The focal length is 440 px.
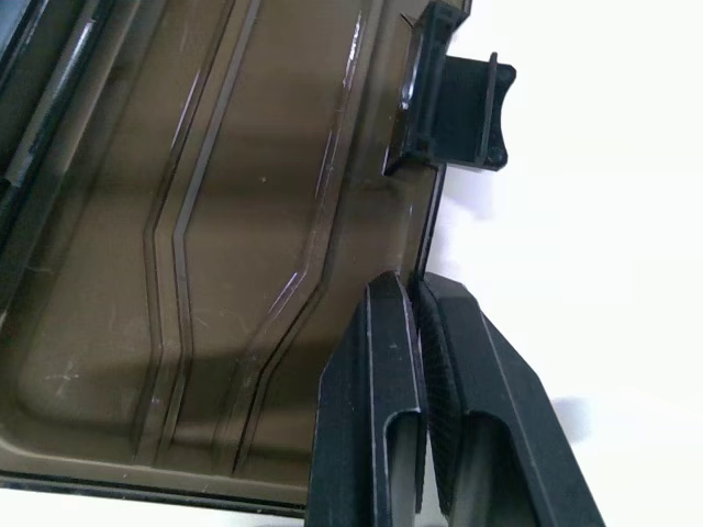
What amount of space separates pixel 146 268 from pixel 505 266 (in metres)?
0.09

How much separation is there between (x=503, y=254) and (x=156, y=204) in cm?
9.3

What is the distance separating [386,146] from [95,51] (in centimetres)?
7.3

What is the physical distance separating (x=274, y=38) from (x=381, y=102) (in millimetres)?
33

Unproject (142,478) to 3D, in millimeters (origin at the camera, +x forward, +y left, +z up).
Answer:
(84, 40, -42)

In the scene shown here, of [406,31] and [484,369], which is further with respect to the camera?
[406,31]

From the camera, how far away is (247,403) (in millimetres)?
91

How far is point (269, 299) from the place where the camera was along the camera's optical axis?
3.81 inches

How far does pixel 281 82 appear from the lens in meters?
0.11

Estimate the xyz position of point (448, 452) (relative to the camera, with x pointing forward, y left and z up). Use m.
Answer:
(0.064, -0.015, -0.028)

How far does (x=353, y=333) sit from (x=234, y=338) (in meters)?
0.03

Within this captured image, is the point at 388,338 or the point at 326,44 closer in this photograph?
the point at 388,338

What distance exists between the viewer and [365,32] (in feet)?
0.38

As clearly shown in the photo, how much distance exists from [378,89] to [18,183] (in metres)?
0.09

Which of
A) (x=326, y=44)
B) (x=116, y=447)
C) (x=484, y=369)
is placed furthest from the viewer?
(x=326, y=44)

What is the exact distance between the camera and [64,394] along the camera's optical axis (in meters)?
0.09

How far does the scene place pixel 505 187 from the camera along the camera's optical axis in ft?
0.43

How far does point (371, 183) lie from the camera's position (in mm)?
106

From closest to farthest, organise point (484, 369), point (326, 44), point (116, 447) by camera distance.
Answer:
point (484, 369) → point (116, 447) → point (326, 44)

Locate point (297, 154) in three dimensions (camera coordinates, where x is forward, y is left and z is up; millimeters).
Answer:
(108, 12, 27)

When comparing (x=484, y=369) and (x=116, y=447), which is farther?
(x=116, y=447)

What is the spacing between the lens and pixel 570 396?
0.12 metres

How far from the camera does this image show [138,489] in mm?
83
